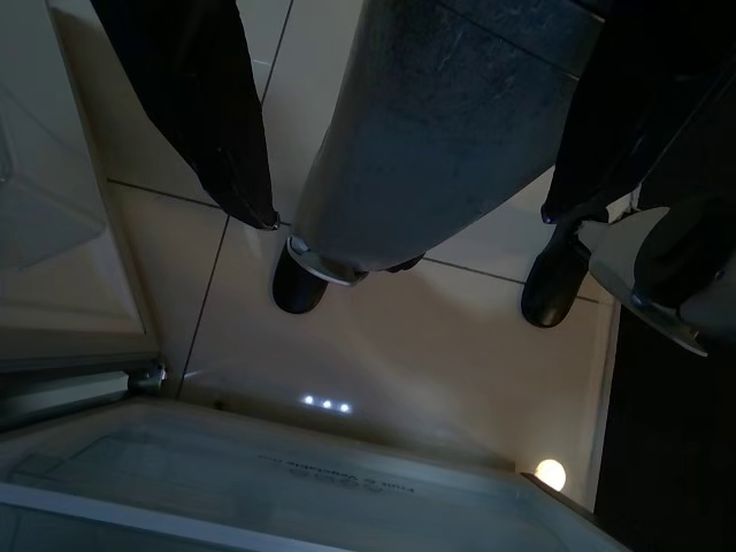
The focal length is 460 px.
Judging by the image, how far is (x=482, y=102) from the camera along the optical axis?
0.331ft

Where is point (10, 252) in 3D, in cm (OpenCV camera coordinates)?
(-18.9, -1.9, 23.6)

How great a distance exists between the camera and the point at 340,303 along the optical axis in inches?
23.66

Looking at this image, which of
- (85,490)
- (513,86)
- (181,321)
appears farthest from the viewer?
(181,321)

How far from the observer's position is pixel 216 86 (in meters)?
0.07

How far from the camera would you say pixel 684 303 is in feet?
1.02

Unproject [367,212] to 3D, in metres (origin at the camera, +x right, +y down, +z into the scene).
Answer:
(-0.001, -0.028, 0.164)

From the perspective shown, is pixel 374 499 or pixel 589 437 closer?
pixel 374 499

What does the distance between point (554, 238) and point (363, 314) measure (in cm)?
28.3

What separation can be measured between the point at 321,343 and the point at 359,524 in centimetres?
27.3

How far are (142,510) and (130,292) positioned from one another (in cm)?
28.3

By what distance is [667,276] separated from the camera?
1.035 feet

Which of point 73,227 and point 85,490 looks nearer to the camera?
point 73,227

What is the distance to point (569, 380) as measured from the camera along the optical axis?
0.62 m

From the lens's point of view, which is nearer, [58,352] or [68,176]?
[68,176]

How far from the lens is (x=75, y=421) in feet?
1.24

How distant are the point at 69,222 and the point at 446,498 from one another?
0.42 meters

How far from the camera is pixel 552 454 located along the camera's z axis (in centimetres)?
60.8

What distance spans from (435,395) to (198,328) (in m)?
0.32

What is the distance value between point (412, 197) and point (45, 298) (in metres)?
0.34

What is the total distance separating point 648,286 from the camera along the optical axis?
33.1 cm

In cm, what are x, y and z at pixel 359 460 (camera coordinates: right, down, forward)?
(-1.2, 18.9, 50.0)

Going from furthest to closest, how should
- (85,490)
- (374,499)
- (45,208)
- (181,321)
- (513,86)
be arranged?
1. (181,321)
2. (374,499)
3. (85,490)
4. (45,208)
5. (513,86)
